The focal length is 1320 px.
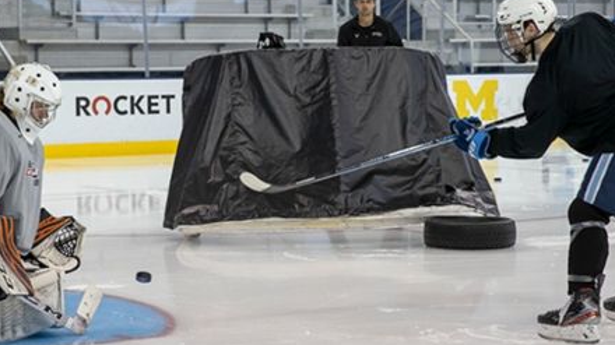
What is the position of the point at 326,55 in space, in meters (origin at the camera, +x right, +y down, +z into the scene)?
(0.09, -0.58, 6.49)

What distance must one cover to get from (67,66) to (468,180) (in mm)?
7007

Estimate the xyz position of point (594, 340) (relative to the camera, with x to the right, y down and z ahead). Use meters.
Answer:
(0.86, 0.50, 4.00)

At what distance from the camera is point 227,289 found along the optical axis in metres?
5.05

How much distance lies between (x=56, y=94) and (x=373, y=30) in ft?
15.0

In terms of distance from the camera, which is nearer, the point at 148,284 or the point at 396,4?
the point at 148,284

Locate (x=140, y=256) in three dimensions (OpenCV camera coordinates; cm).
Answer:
(-76, 38, 601)

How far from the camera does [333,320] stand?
441 centimetres

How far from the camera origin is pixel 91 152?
1217cm

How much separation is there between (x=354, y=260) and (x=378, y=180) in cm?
72

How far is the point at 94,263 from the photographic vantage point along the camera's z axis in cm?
579

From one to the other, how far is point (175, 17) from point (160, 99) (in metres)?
1.02

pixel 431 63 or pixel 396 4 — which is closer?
pixel 431 63

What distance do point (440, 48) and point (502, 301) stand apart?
9140 mm

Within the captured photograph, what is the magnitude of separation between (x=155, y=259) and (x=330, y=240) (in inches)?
40.2

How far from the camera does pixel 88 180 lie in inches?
387

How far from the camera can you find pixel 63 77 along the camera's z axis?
12370mm

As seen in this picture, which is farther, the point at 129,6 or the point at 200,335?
the point at 129,6

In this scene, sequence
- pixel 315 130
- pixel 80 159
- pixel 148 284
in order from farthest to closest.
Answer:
pixel 80 159, pixel 315 130, pixel 148 284

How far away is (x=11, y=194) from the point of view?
12.5 ft

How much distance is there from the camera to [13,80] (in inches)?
151

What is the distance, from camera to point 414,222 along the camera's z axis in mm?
6429

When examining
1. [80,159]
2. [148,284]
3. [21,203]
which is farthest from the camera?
[80,159]
